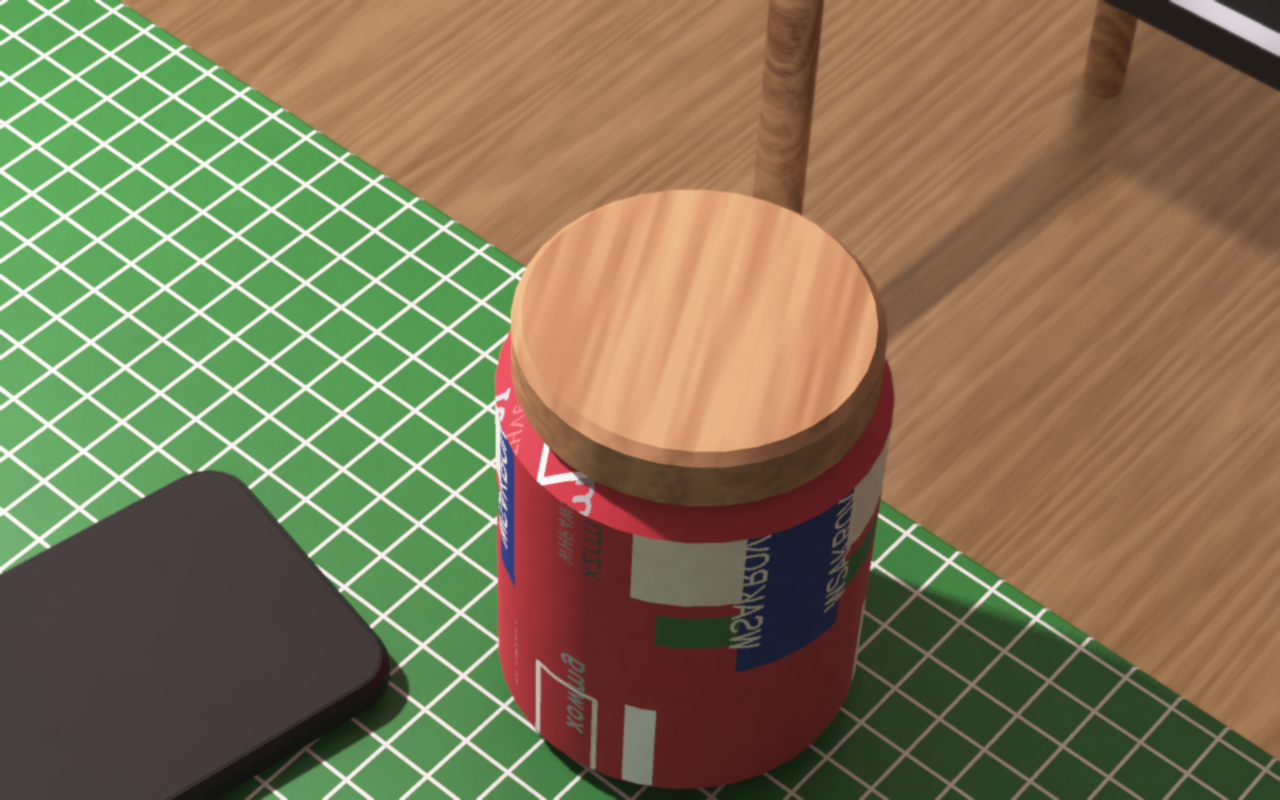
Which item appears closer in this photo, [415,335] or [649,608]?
[649,608]

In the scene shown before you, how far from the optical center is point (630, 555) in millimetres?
523

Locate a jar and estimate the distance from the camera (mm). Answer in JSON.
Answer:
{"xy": [688, 485], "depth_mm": 510}

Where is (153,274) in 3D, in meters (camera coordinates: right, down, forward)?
(-0.116, -0.030, 0.677)

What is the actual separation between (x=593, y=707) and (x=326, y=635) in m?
0.067

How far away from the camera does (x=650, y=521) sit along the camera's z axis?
518 mm

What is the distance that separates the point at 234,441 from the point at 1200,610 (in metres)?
1.048

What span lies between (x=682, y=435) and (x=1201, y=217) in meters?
1.353

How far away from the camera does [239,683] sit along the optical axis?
0.590 meters

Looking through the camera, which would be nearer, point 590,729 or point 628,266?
point 628,266

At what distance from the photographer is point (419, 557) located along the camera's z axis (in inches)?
24.53

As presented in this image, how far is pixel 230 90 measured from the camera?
71.9cm

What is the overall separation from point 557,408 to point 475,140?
1.336 m

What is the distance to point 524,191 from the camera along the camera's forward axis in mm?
1806

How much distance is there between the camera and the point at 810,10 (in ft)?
4.708

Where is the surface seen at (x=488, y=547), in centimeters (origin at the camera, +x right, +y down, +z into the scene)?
(-3.3, 3.3, 62.6)

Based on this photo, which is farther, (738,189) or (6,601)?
(738,189)

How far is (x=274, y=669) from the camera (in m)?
0.592
